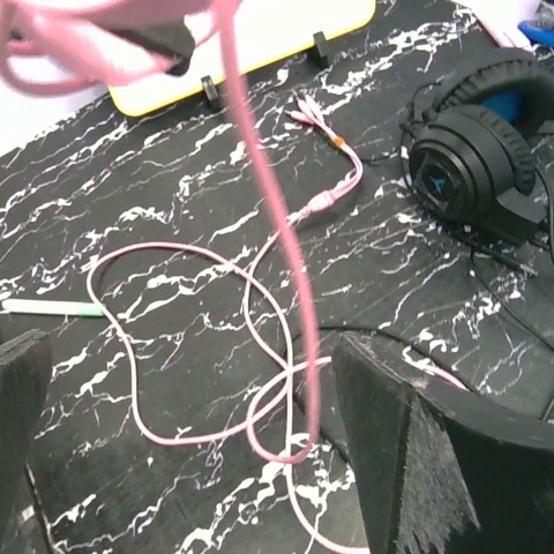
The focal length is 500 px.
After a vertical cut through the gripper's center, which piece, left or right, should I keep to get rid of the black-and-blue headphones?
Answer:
left
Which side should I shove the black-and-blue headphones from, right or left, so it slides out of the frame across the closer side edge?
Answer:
left
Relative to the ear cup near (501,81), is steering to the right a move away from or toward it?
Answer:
toward
